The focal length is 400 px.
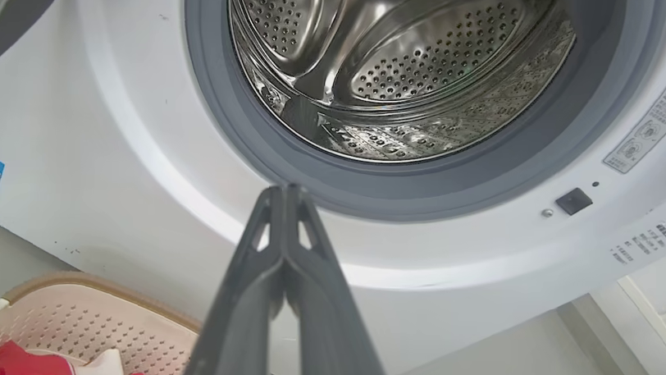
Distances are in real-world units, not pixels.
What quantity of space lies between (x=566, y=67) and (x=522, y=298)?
230 millimetres

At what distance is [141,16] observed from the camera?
30.5 cm

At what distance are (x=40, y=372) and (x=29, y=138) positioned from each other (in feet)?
0.75

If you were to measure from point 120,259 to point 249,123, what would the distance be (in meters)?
0.26

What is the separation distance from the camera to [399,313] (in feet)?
1.55

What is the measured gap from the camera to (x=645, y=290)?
1.62m

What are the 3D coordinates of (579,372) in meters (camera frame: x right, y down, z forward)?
(0.763, 0.577, 1.331)

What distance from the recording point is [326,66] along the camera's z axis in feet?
2.37

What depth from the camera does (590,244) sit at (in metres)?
0.39

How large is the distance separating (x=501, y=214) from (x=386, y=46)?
40.4 centimetres

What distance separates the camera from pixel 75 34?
11.80 inches

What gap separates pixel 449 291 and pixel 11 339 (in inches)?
17.72

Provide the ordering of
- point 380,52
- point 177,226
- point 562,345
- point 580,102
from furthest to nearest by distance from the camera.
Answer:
point 562,345
point 380,52
point 177,226
point 580,102

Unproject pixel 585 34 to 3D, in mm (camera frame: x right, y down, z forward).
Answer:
(200, -123, 333)

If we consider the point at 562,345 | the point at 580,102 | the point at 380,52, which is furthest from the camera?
the point at 562,345

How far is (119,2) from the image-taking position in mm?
299

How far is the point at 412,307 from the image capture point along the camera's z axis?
1.516 ft

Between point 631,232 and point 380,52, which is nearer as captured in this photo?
point 631,232

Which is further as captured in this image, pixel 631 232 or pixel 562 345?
pixel 562 345

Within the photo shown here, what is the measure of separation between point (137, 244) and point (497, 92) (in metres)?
0.60

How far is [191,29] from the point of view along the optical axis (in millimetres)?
308

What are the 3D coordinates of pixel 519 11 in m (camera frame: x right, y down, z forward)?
(0.295, -0.279, 0.658)
